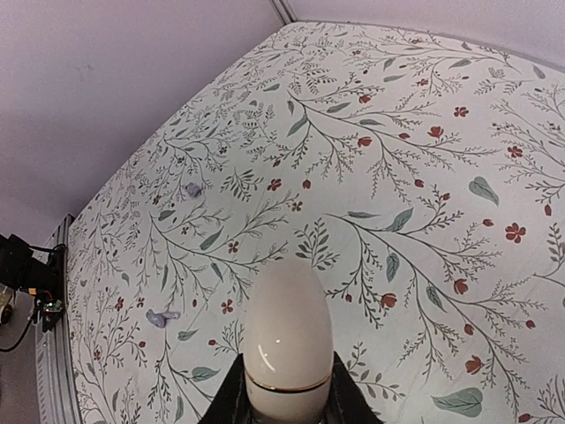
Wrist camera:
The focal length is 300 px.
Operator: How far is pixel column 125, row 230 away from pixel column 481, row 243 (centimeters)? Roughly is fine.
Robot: 45
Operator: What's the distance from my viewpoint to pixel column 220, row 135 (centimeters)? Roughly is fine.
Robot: 44
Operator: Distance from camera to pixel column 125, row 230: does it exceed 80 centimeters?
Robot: No
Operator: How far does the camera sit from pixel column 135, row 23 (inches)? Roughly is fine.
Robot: 19
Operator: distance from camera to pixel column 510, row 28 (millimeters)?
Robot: 256
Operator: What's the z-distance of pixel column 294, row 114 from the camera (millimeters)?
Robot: 379
